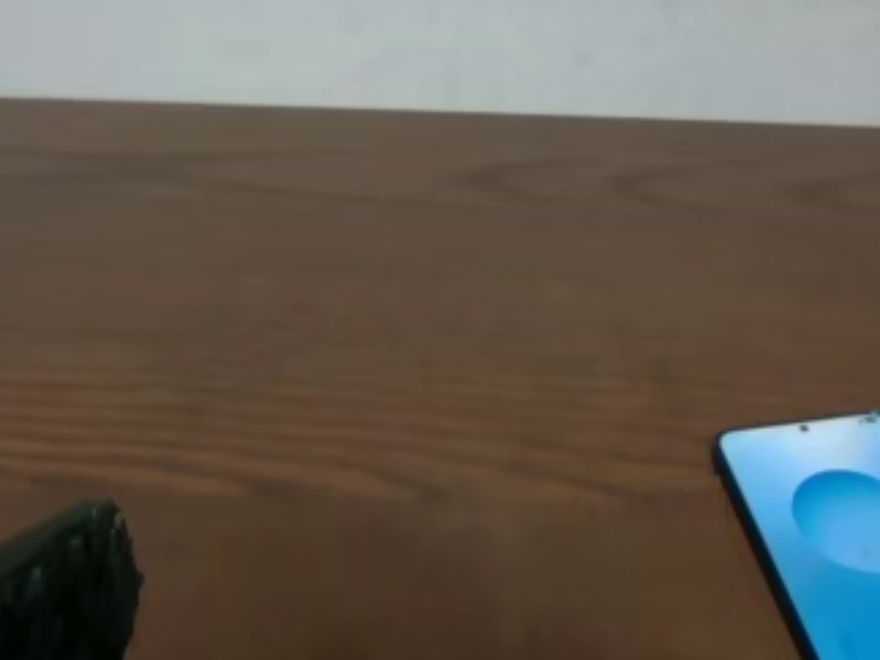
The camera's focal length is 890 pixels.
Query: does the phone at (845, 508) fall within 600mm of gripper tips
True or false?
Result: true
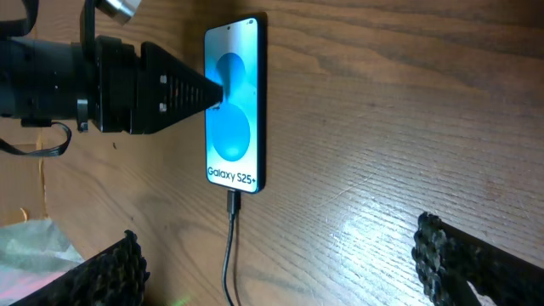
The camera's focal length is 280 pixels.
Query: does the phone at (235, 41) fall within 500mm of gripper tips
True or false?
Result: true
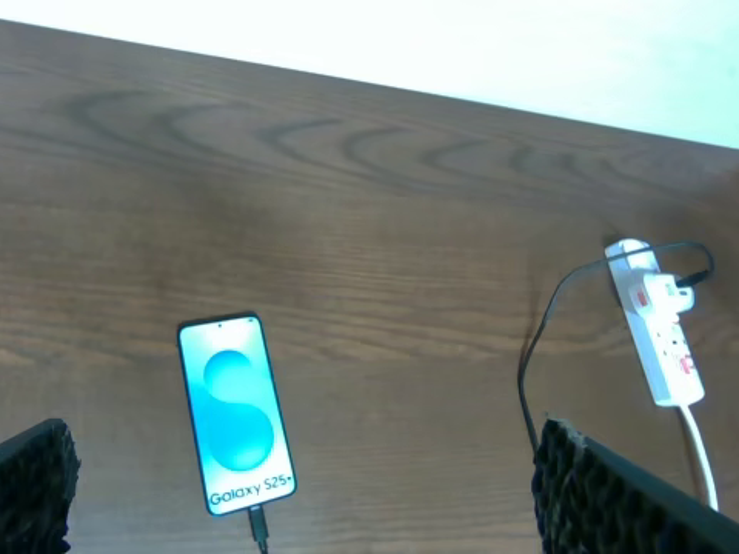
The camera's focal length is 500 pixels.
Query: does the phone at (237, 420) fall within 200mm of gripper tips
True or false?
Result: false
